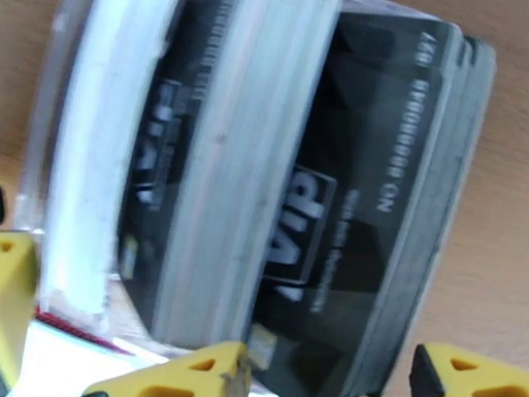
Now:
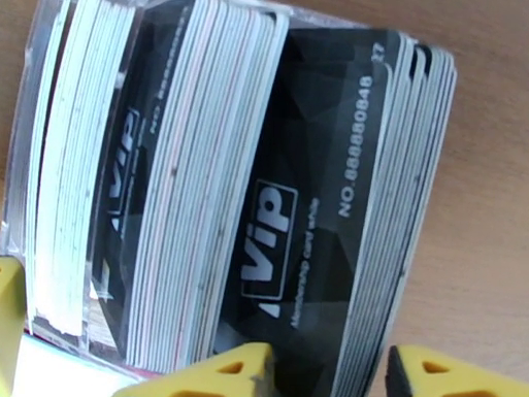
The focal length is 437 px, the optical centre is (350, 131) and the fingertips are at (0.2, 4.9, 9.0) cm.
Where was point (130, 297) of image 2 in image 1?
[163, 268]
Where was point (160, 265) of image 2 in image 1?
[197, 235]
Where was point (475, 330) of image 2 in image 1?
[489, 318]
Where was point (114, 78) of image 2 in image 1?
[153, 46]
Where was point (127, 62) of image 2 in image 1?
[167, 30]
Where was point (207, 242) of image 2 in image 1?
[248, 214]
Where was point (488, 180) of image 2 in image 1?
[505, 169]
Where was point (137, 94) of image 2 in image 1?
[173, 65]
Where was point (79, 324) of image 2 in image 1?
[100, 300]
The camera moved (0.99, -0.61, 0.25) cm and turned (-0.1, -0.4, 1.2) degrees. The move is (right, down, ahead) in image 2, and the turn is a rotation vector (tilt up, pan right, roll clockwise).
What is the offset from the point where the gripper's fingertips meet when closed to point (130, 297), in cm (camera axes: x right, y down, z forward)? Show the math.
In image 1: (163, 268)
Lens distortion: too large to triangulate
Depth by eye ≈ 8.0 cm
Right of the camera ≈ -4.8 cm
Down from the camera ≈ 3.6 cm
Offset = (right, down, depth) - fingertips = (-4.8, 3.6, 8.0) - (0.2, 4.9, 9.0) = (-5.0, -1.3, -1.0) cm
If I closed now, would that point be between the fingertips? maybe
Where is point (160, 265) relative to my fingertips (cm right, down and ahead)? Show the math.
In image 1: (197, 235)
Lens distortion: too large to triangulate
Depth by eye ≈ 8.2 cm
Right of the camera ≈ -4.0 cm
Down from the camera ≈ 2.8 cm
Offset = (right, down, depth) - fingertips = (-4.0, 2.8, 8.2) - (0.2, 4.9, 9.0) = (-4.2, -2.1, -0.8) cm
If I closed now, would that point be between the fingertips? no
